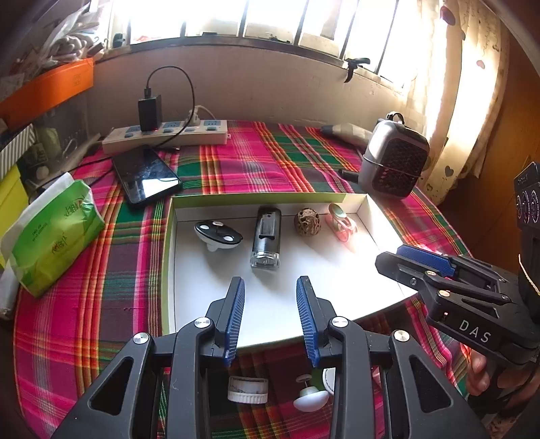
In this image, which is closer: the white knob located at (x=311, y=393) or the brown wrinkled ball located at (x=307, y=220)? The white knob.
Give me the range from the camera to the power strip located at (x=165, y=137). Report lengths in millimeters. About 311 mm.
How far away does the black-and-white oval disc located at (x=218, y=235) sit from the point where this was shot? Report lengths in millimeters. About 185 mm.
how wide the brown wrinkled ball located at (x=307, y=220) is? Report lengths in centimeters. About 2.8 cm.
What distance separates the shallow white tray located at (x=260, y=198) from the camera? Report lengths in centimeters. About 21.7 cm.
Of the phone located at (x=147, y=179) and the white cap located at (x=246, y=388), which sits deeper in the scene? The phone.
